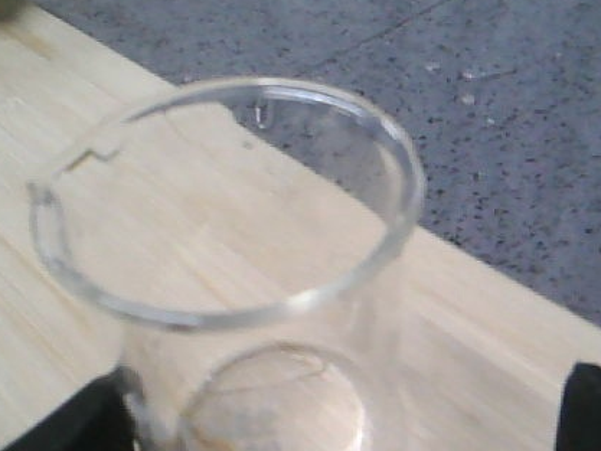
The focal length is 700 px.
From the camera's viewpoint, is the spot at pixel (244, 55) closer in than the spot at pixel (590, 319)? Format: JSON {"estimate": false}
whats closer to the camera the spot at pixel (415, 61) or the spot at pixel (551, 415)
Format: JSON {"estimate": "spot at pixel (551, 415)"}
Give me the depth of the spot at pixel (7, 74). Report lengths in centimeters. Format: JSON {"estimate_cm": 24.1}
Give me the range from the camera to the spot at pixel (91, 69). Report lengths in centimeters. Format: JSON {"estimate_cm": 24.0}
please estimate depth for the spot at pixel (12, 90)
Report lengths in centimeters. Format: JSON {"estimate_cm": 23.2}
